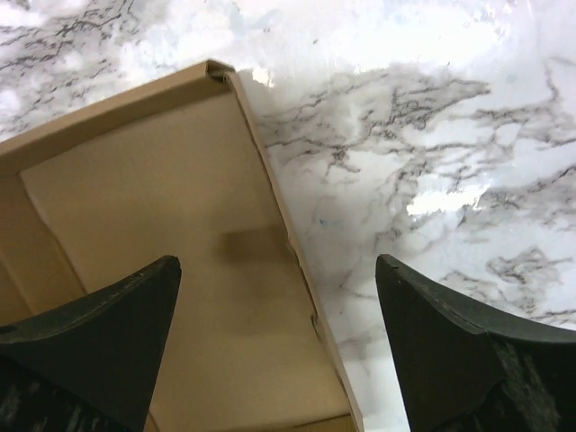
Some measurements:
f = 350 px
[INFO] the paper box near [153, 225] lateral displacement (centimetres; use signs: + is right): -6
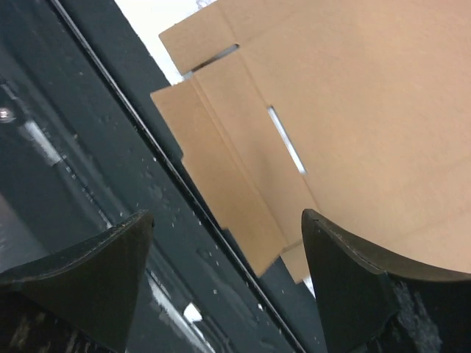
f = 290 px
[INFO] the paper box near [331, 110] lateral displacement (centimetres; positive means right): 7
